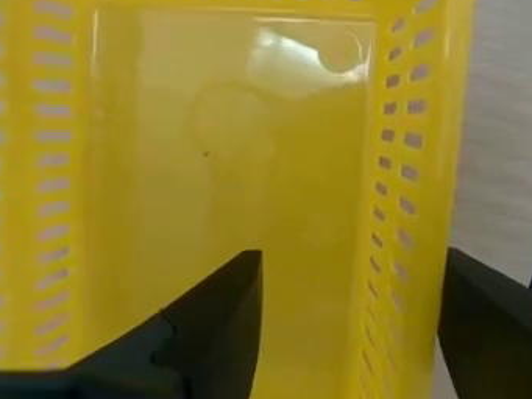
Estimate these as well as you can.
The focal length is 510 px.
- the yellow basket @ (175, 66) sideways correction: Left: 52 mm.
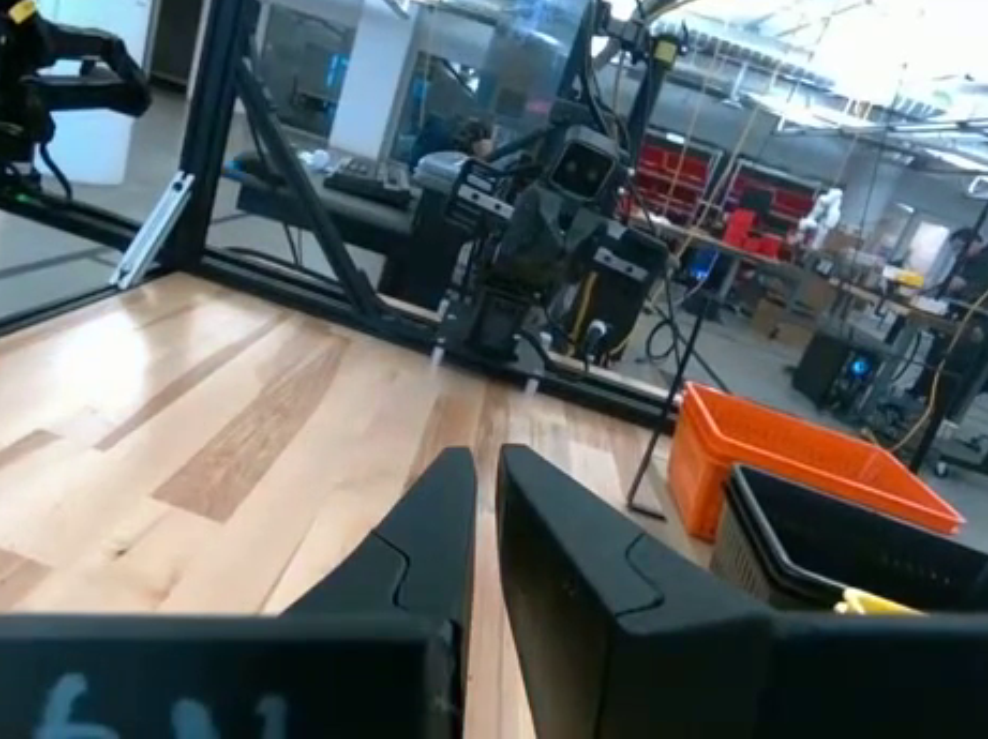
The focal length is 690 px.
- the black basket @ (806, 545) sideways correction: Right: 216 mm.
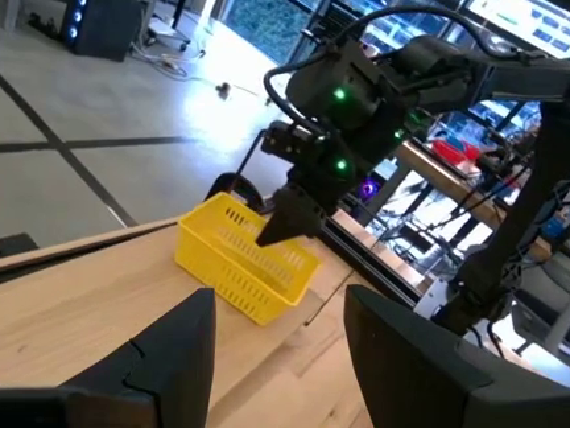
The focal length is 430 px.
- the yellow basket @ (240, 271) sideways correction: Left: 11 mm.
